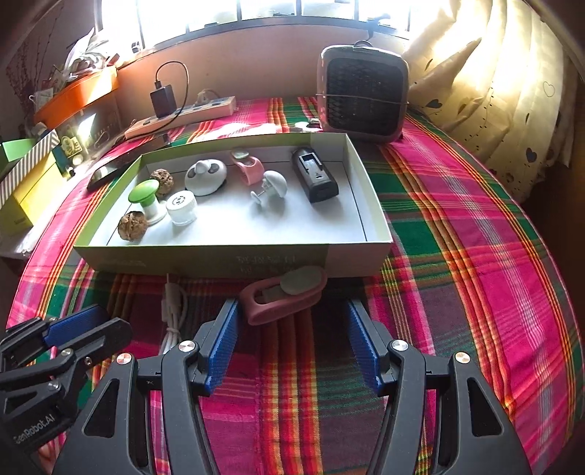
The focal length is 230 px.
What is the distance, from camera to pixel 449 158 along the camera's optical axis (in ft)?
0.86

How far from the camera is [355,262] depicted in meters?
0.13

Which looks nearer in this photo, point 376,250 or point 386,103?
point 376,250

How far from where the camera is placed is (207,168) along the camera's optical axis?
0.648 feet

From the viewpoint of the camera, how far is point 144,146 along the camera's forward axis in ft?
0.97

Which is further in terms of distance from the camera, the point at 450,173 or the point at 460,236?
the point at 450,173

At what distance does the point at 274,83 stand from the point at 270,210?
0.45 meters

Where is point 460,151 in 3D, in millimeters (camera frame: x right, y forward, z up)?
(298, 287, 165)

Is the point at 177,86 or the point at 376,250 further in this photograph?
the point at 177,86

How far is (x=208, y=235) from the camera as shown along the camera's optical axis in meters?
0.17

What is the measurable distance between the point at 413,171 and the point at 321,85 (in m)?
0.15

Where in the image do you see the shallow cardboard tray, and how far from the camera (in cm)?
(234, 258), 12.5 cm

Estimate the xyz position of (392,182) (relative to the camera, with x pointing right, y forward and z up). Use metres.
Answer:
(0.107, 0.214, 0.066)

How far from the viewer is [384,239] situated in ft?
0.41

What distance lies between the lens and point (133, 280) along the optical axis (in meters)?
0.15

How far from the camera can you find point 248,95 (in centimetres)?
46.9

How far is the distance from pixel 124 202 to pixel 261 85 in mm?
448

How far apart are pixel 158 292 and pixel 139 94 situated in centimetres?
62.7
